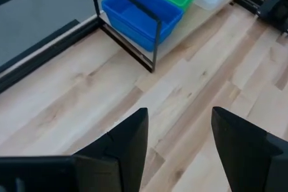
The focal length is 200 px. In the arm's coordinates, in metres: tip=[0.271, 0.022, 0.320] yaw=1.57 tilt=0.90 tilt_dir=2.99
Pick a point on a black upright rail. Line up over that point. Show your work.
Black upright rail: at (156, 45)
Spot straight below the gripper: (136, 177)
Offset right in the image ≈ 0.018 m
Offset up in the image ≈ 0.235 m
Image right, in the arm's axes = (cos(yaw), sin(yaw)) = (cos(1.57), sin(1.57)) = (0.001, 1.000)
Image up, in the arm's axes = (-sin(yaw), cos(yaw)) = (-1.000, 0.001)
Move = offset right × image right + offset up × image up = 0.018 × (0.001, 1.000) + 0.235 × (-1.000, 0.001) = (-0.235, 0.018) m
Goal = tip + move = (0.271, 0.022) + (-0.235, 0.018) = (0.036, 0.040) m
Length of the move = √((-0.235)² + 0.018²) = 0.236 m
Already lined up (within 0.02 m)? 0.236 ≥ 0.02, so no
